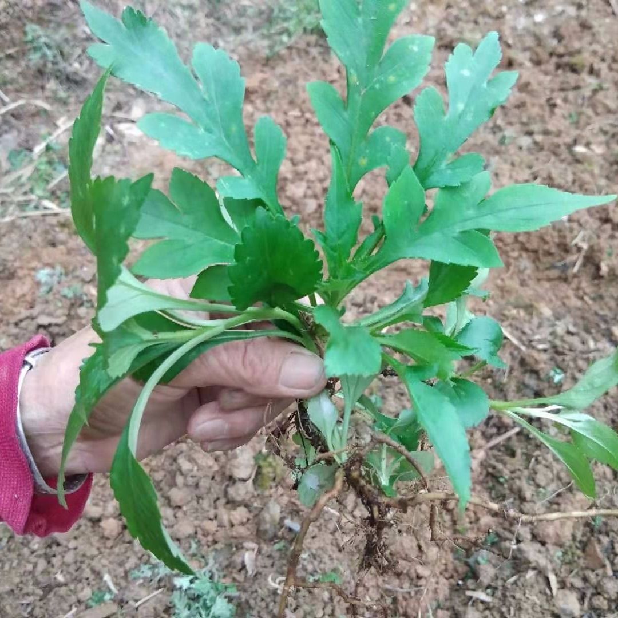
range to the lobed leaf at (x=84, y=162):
45.5 cm
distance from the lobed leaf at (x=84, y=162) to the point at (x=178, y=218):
6.8 cm
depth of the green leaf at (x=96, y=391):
45.5 cm
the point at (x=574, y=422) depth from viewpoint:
56.2 cm
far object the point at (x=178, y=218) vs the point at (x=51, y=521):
the point at (x=51, y=521)
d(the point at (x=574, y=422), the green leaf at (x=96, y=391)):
26.7 cm
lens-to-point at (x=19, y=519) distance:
61.3 cm
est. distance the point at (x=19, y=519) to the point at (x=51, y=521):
3.5 cm
